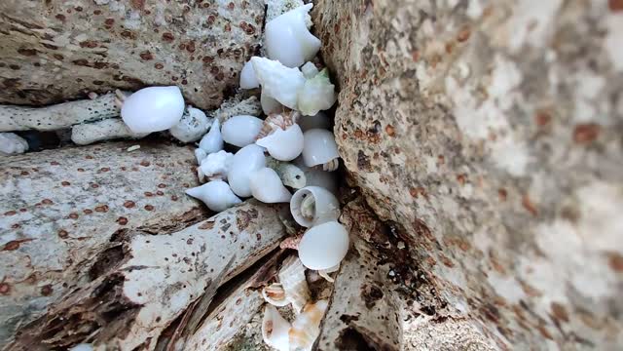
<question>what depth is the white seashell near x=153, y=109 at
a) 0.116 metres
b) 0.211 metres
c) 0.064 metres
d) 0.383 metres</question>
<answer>d)</answer>
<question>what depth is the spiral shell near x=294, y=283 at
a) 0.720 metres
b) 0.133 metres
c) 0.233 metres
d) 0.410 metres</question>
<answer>d)</answer>
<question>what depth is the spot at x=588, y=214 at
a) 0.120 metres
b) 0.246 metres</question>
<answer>b)</answer>
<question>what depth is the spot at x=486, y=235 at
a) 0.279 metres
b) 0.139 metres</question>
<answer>a)</answer>
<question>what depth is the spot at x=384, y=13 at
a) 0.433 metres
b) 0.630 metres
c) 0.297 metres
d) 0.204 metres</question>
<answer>c)</answer>
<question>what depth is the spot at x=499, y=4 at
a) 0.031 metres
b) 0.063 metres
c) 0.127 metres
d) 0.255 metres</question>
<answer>d)</answer>
